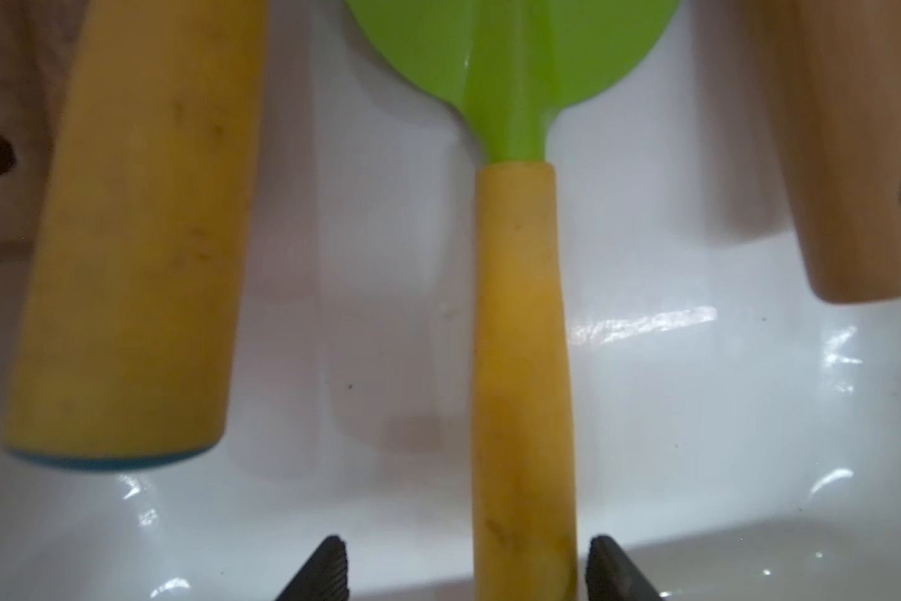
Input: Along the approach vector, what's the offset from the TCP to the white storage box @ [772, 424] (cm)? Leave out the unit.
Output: 2.7
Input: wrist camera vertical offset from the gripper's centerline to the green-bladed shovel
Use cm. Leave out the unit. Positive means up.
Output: +4.2
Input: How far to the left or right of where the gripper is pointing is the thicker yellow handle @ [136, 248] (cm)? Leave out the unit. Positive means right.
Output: -4.5
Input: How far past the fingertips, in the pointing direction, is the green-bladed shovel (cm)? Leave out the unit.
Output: 0.8
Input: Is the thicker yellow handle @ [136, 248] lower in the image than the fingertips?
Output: no
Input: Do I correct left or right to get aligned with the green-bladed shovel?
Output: right
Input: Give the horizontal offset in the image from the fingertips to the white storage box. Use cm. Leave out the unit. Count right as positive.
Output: +8.3
